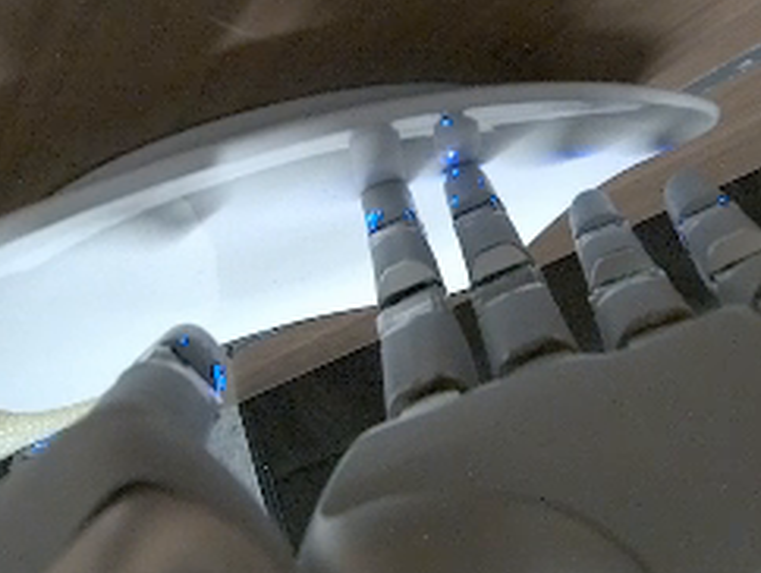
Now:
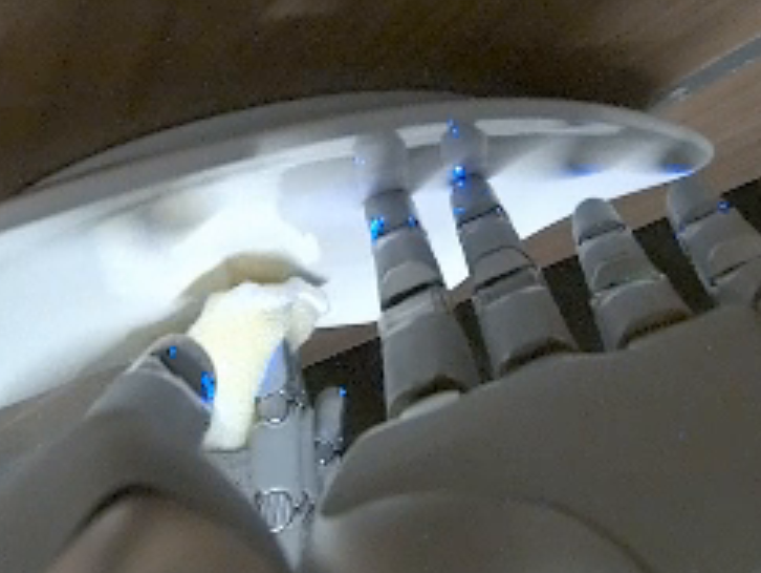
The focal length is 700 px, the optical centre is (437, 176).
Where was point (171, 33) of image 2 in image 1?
[271, 94]
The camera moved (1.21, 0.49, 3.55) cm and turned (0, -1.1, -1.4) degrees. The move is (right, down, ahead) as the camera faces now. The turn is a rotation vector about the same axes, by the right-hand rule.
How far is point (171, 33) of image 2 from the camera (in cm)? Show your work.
Same point in image 1: (271, 94)
Lens distortion: small, but non-square pixels can throw off triangulation
Depth ≈ 11.9 cm
